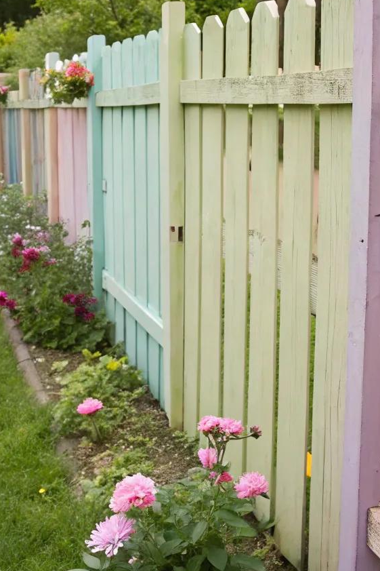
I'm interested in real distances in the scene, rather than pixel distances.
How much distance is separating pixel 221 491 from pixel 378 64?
1209 mm

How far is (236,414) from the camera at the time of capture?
297 cm

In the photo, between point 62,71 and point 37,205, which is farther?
point 37,205

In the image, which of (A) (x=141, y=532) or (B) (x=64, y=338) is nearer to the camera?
(A) (x=141, y=532)

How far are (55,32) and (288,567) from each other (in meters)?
10.9

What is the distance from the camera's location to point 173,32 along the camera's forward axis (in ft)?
10.9

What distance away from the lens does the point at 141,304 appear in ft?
13.8

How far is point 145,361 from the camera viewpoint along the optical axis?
13.9 ft

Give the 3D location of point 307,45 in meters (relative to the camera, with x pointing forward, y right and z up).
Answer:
(2.21, 0.33, 0.66)

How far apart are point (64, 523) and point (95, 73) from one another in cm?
283

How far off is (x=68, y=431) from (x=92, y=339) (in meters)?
1.20

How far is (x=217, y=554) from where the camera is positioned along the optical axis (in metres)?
2.17

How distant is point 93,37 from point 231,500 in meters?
3.51

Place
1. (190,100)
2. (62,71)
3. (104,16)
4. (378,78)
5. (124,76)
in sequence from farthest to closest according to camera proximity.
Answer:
(104,16) > (62,71) > (124,76) > (190,100) > (378,78)

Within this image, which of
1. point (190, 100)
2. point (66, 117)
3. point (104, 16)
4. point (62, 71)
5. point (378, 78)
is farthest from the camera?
point (104, 16)

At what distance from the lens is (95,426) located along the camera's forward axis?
362 cm

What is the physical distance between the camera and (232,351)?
9.67ft

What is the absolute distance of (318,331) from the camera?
7.47 feet

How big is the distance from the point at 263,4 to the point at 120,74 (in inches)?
86.1

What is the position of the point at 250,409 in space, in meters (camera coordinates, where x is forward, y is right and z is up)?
(2.81, 0.20, -0.41)

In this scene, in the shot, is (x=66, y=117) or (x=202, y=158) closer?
(x=202, y=158)

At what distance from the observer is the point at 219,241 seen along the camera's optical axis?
3050mm

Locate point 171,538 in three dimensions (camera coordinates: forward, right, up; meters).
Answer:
(2.23, -0.05, -0.67)
